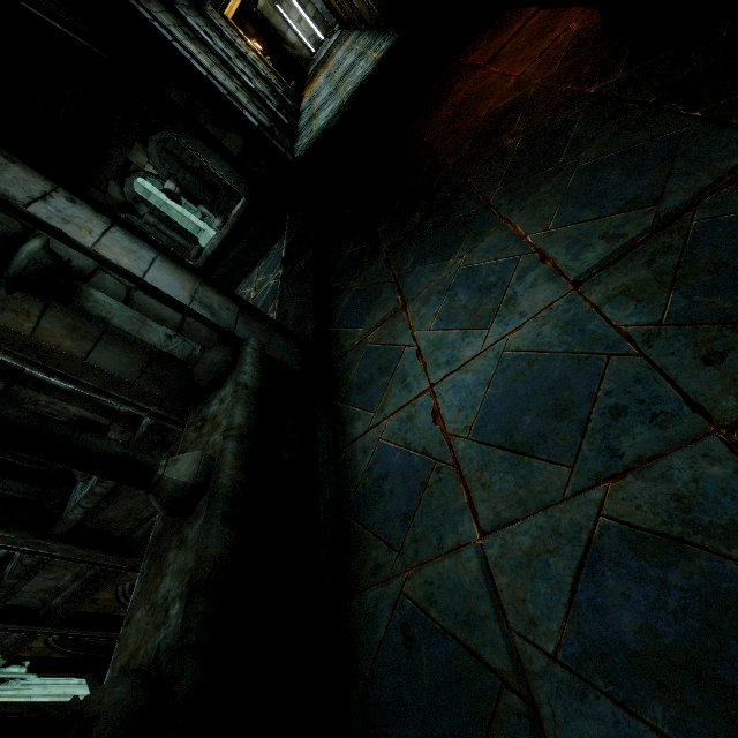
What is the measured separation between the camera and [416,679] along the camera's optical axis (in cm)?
154

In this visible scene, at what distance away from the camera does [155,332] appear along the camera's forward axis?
2.35m

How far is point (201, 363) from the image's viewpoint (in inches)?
99.4

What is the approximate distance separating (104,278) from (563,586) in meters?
2.81

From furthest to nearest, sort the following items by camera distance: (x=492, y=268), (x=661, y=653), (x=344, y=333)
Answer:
(x=344, y=333) > (x=492, y=268) > (x=661, y=653)

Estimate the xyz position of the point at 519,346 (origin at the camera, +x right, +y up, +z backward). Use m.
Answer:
(0.84, 0.12, -2.05)

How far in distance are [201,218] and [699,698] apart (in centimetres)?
2156

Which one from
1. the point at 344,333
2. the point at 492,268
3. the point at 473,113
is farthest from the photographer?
the point at 473,113

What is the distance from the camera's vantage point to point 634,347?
161 cm

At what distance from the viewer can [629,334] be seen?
1.66 metres

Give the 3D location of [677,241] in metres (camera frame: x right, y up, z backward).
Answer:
(1.43, 0.59, -1.71)

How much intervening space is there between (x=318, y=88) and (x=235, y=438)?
1433cm

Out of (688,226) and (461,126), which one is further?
(461,126)

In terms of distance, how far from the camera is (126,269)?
94.1 inches

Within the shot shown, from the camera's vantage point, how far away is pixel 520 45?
4000 mm

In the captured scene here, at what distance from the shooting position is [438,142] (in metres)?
4.27

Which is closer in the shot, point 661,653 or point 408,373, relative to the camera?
point 661,653

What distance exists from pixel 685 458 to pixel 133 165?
356 inches

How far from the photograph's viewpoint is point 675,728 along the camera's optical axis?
1.01m

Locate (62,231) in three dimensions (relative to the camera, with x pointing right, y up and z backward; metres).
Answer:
(-1.82, 0.82, -2.19)

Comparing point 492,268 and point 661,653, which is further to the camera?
point 492,268

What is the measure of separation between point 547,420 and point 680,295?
0.76 metres

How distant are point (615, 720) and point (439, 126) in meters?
5.25
